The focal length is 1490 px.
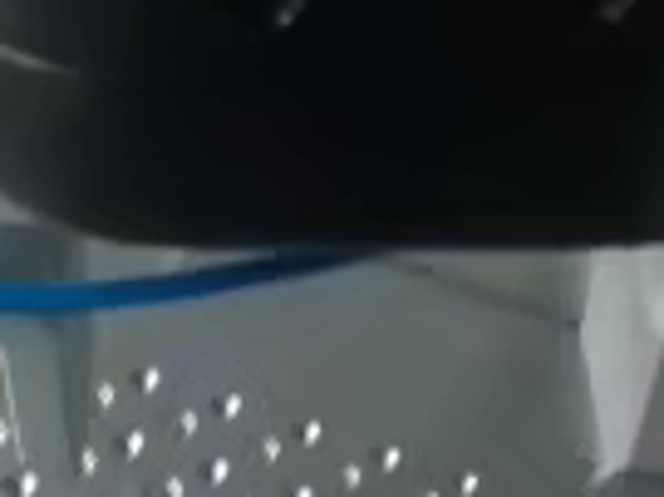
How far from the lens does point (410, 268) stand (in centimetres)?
40.3

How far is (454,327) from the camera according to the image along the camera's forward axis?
1.283ft

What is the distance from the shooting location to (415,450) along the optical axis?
354 millimetres

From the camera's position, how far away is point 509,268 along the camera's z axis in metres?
0.418

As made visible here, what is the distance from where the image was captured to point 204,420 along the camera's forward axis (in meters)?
0.338

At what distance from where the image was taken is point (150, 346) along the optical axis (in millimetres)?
348

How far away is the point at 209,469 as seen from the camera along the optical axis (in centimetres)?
32.8

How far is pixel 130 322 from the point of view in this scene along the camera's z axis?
0.351 meters
